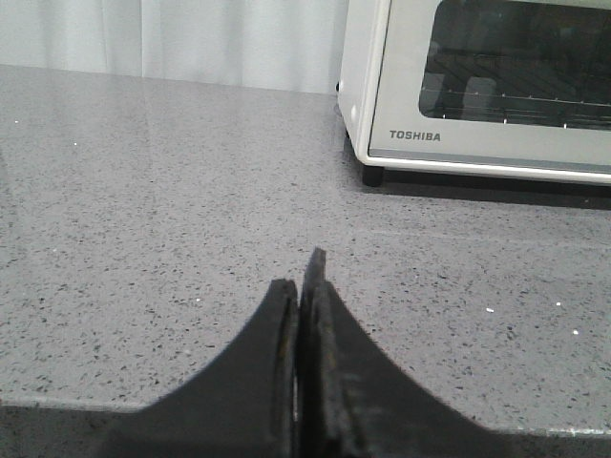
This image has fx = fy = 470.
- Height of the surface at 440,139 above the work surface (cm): 5.0
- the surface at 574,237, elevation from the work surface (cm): 0.0
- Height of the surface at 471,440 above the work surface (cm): 10.5
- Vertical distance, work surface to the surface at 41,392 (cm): 0.0
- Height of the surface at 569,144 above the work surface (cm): 5.3
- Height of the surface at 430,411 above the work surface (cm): 10.2
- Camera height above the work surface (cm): 15.4
